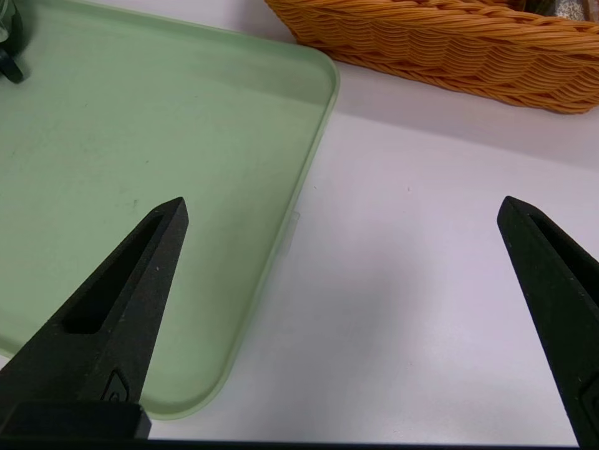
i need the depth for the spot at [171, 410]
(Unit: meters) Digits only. 0.229
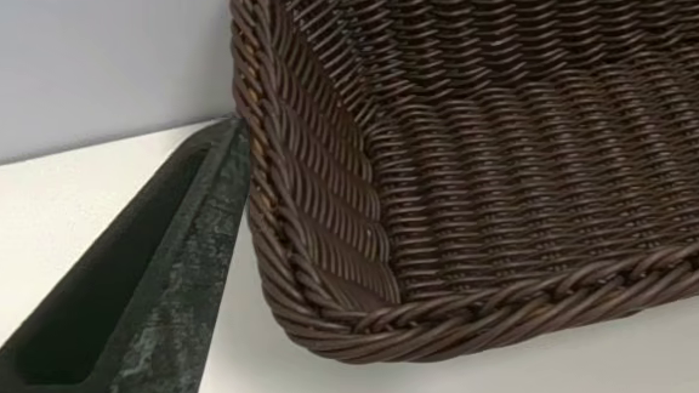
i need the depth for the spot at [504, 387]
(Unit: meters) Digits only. 0.317
